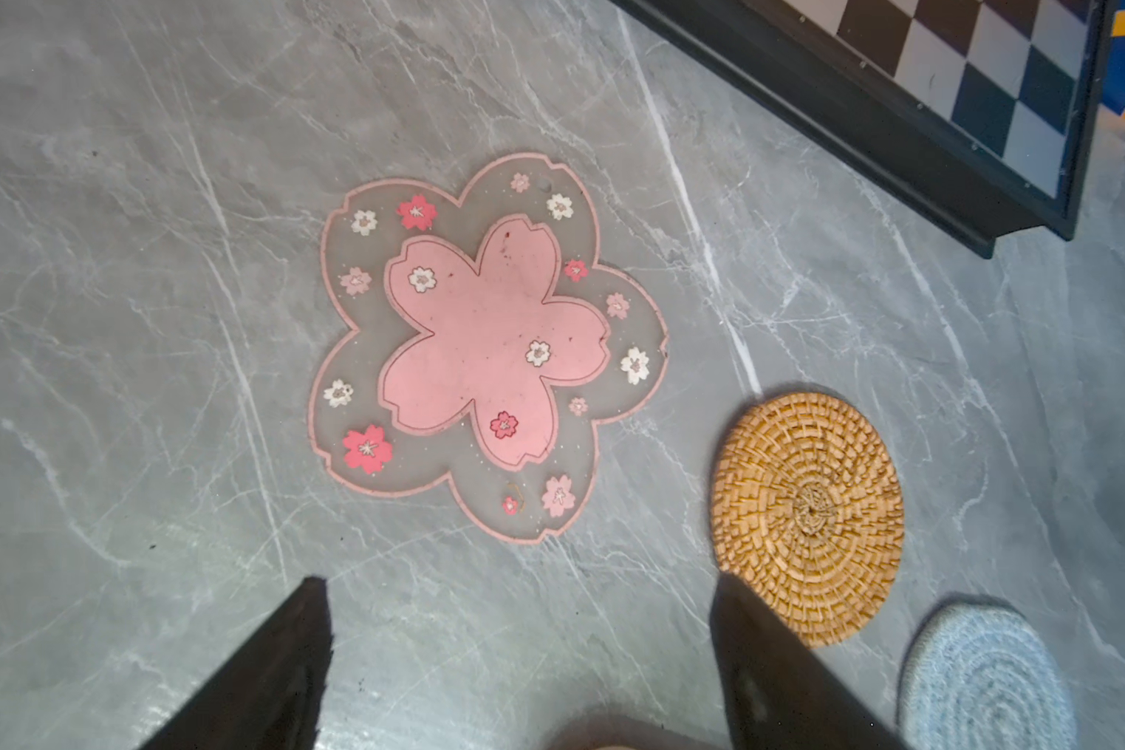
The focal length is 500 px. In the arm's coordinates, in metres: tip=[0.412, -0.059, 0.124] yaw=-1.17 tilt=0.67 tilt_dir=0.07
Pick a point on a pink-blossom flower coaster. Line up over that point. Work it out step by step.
Pink-blossom flower coaster: pixel (503, 346)
Spot straight below the gripper: (447, 504)
Error right in the picture: about 0.022 m
Error up in the picture: about 0.059 m
Picture right, in the arm's axes = (cos(yaw), sin(yaw)) = (cos(-1.17), sin(-1.17)) = (0.390, -0.921)
Picture up, in the arm's axes = (-sin(yaw), cos(yaw)) = (0.921, 0.390)
Move = error right * picture right + error up * picture up = 0.022 * (0.390, -0.921) + 0.059 * (0.921, 0.390) = (0.063, 0.003) m
Target = tip + move = (0.412, -0.059) + (0.063, 0.003) = (0.475, -0.056) m
Distance to move = sqrt(0.063^2 + 0.003^2) = 0.063 m
Lined up to begin with (within 0.02 m)? 0.063 >= 0.02, so no
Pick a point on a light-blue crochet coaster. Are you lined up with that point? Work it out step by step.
Light-blue crochet coaster: pixel (985, 701)
Spot straight below the gripper: (447, 504)
Error right in the picture: about 0.270 m
Error up in the picture: about -0.101 m
Picture right, in the arm's axes = (cos(yaw), sin(yaw)) = (cos(-1.17), sin(-1.17)) = (0.390, -0.921)
Picture up, in the arm's axes = (-sin(yaw), cos(yaw)) = (0.921, 0.390)
Move = error right * picture right + error up * picture up = 0.270 * (0.390, -0.921) + (-0.101) * (0.921, 0.390) = (0.012, -0.288) m
Target = tip + move = (0.412, -0.059) + (0.012, -0.288) = (0.424, -0.347) m
Distance to move = sqrt(0.012^2 + (-0.288)^2) = 0.288 m
Lined up (within 0.02 m)? 0.288 >= 0.02, so no
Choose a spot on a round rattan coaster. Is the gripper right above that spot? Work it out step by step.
Round rattan coaster: pixel (808, 507)
Spot straight below the gripper: (447, 504)
Error right in the picture: about 0.168 m
Error up in the picture: about -0.009 m
Picture right, in the arm's axes = (cos(yaw), sin(yaw)) = (cos(-1.17), sin(-1.17)) = (0.390, -0.921)
Picture up, in the arm's axes = (-sin(yaw), cos(yaw)) = (0.921, 0.390)
Move = error right * picture right + error up * picture up = 0.168 * (0.390, -0.921) + (-0.009) * (0.921, 0.390) = (0.057, -0.158) m
Target = tip + move = (0.412, -0.059) + (0.057, -0.158) = (0.469, -0.217) m
Distance to move = sqrt(0.057^2 + (-0.158)^2) = 0.168 m
Lined up (within 0.02 m)? 0.168 >= 0.02, so no
